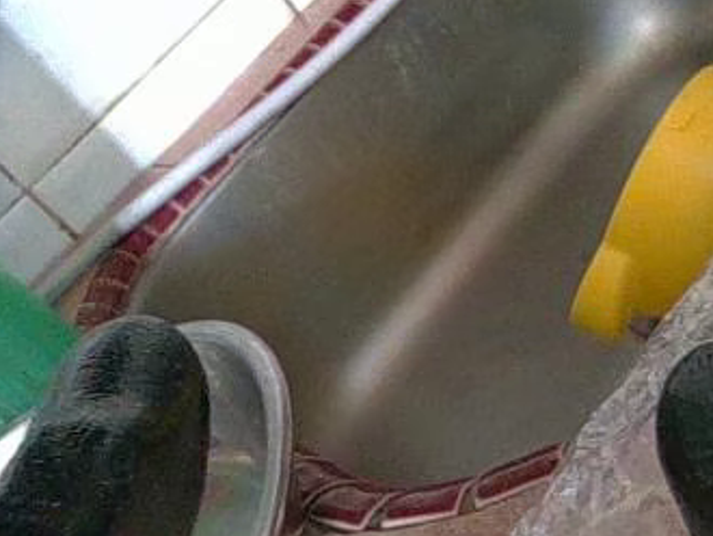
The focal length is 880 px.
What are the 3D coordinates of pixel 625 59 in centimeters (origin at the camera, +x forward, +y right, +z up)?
(53.4, 16.3, 12.6)

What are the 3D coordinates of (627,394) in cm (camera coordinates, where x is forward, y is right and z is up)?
(13.2, 4.2, -1.9)

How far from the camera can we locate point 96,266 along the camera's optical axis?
42.8cm

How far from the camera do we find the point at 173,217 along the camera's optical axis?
431 millimetres

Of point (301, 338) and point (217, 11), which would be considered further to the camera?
point (217, 11)

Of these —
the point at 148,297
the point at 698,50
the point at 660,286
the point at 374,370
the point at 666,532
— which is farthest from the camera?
the point at 698,50

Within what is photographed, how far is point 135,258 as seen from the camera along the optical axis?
0.421m

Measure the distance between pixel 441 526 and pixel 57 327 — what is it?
207 mm

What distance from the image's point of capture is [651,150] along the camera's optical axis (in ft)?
1.094

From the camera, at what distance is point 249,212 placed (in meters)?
0.442

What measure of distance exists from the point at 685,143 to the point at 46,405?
303 millimetres

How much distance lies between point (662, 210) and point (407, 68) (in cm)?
19.1

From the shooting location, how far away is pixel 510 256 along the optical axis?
48.0 centimetres

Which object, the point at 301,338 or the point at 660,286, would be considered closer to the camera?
the point at 660,286

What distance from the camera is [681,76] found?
513mm

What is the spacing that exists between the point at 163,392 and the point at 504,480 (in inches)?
3.78

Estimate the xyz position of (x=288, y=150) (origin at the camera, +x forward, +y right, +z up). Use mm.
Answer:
(451, -35, 59)

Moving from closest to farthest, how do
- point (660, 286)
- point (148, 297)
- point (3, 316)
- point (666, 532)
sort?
point (666, 532) < point (3, 316) < point (660, 286) < point (148, 297)

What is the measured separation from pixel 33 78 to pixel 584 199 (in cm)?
30.3

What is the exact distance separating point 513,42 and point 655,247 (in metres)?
0.214

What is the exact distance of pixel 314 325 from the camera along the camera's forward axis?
45.5cm

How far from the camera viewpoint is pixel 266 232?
44.5 cm

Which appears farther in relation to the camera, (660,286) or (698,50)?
(698,50)
